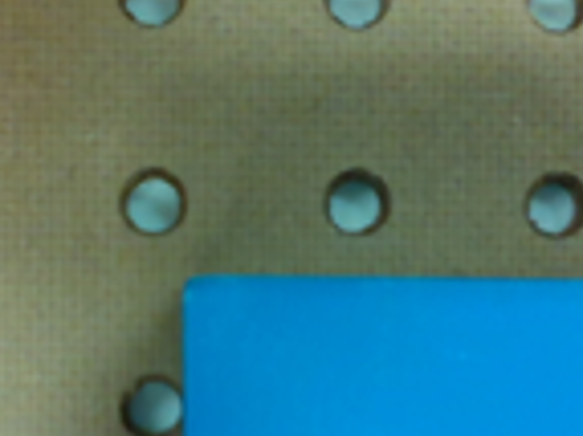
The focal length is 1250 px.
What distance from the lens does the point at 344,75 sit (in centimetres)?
15.7

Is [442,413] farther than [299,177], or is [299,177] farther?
[299,177]

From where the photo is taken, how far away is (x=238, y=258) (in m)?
0.154

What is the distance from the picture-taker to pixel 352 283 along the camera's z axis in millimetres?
125

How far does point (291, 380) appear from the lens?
0.406 feet

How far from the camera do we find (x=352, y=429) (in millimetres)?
124

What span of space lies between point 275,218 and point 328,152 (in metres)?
0.010

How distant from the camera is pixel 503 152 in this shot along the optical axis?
15.9 centimetres

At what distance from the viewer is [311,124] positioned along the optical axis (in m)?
0.156

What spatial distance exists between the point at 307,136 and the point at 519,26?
0.098ft

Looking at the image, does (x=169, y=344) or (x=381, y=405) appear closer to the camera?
(x=381, y=405)

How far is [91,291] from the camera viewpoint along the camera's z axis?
0.151 meters

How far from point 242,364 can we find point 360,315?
1.3cm

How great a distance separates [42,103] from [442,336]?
58 millimetres

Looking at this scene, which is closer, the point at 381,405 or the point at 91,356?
the point at 381,405

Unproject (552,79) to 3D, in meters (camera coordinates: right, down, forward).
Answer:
(0.032, -0.017, 0.161)

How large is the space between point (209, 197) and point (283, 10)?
0.025 meters

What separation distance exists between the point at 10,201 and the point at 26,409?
0.025m

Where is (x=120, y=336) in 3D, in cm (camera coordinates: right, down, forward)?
(-2.1, 1.4, 15.1)

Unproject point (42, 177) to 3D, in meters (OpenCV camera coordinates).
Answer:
(-0.030, -0.005, 0.151)

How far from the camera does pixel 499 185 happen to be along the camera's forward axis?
15.9 cm
